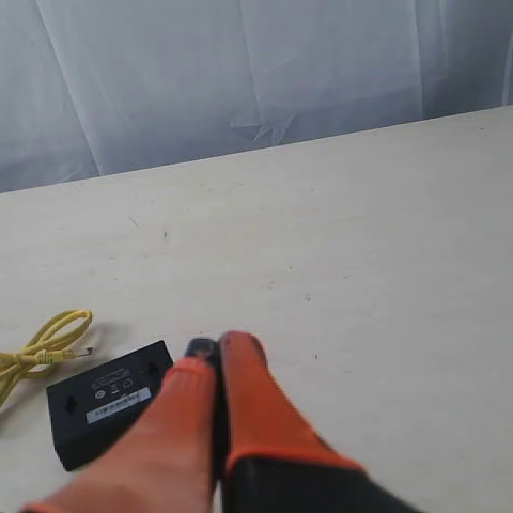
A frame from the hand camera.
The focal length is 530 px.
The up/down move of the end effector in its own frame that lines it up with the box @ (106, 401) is 5 in down.
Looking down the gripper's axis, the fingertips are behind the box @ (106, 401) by 7 in.
